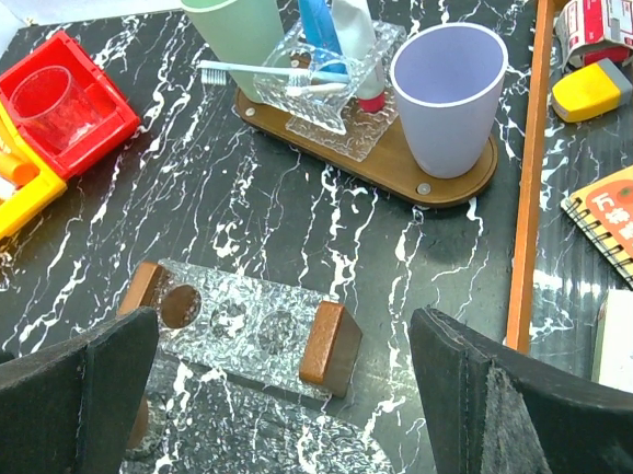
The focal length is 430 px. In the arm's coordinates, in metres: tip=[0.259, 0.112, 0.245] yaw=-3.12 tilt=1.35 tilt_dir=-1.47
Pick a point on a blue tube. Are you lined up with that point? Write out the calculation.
Blue tube: pixel (319, 27)
Spot straight below the gripper: (381, 406)
Gap right in the image ≈ -0.010 m
Gap up in the image ≈ 0.296 m
Image right, in the arm's axes = (cos(yaw), sin(yaw)) = (cos(-3.12), sin(-3.12)) = (-1.000, -0.022)
Image up, in the arm's axes = (-sin(yaw), cos(yaw)) = (0.022, -1.000)
Move = gap right × image right + gap up × image up = -0.010 × (-1.000, -0.022) + 0.296 × (0.022, -1.000) = (0.017, -0.296) m
Goal = tip + move = (0.259, 0.112) + (0.017, -0.296) = (0.276, -0.184) m
Distance to move = √(0.017² + (-0.296)²) = 0.296 m
Lined up (within 0.02 m)? 0.296 ≥ 0.02, so no
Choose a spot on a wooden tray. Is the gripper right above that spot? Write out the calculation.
Wooden tray: pixel (391, 169)
Spot straight below the gripper: (381, 406)
Gap right in the image ≈ 0.031 m
Gap up in the image ≈ 0.206 m
Image right, in the arm's axes = (cos(yaw), sin(yaw)) = (cos(-3.12), sin(-3.12)) = (-1.000, -0.022)
Image up, in the arm's axes = (-sin(yaw), cos(yaw)) = (0.022, -1.000)
Move = gap right × image right + gap up × image up = 0.031 × (-1.000, -0.022) + 0.206 × (0.022, -1.000) = (-0.026, -0.207) m
Goal = tip + move = (0.259, 0.112) + (-0.026, -0.207) = (0.233, -0.095) m
Distance to move = √((-0.026)² + (-0.207)²) = 0.209 m
Lined up (within 0.02 m)? 0.209 ≥ 0.02, so no
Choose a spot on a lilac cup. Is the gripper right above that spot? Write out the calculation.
Lilac cup: pixel (448, 71)
Spot straight below the gripper: (381, 406)
Gap right in the image ≈ 0.087 m
Gap up in the image ≈ 0.229 m
Image right, in the arm's axes = (cos(yaw), sin(yaw)) = (cos(-3.12), sin(-3.12)) = (-1.000, -0.022)
Image up, in the arm's axes = (-sin(yaw), cos(yaw)) = (0.022, -1.000)
Move = gap right × image right + gap up × image up = 0.087 × (-1.000, -0.022) + 0.229 × (0.022, -1.000) = (-0.082, -0.231) m
Goal = tip + move = (0.259, 0.112) + (-0.082, -0.231) = (0.177, -0.119) m
Distance to move = √((-0.082)² + (-0.231)²) = 0.245 m
Lined up (within 0.02 m)? 0.245 ≥ 0.02, so no
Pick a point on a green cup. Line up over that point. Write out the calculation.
Green cup: pixel (243, 30)
Spot straight below the gripper: (381, 406)
Gap right in the image ≈ -0.078 m
Gap up in the image ≈ 0.312 m
Image right, in the arm's axes = (cos(yaw), sin(yaw)) = (cos(-3.12), sin(-3.12)) = (-1.000, -0.022)
Image up, in the arm's axes = (-sin(yaw), cos(yaw)) = (0.022, -1.000)
Move = gap right × image right + gap up × image up = -0.078 × (-1.000, -0.022) + 0.312 × (0.022, -1.000) = (0.085, -0.310) m
Goal = tip + move = (0.259, 0.112) + (0.085, -0.310) = (0.344, -0.198) m
Distance to move = √(0.085² + (-0.310)²) = 0.321 m
Lined up before the move (within 0.02 m)? 0.321 ≥ 0.02, so no
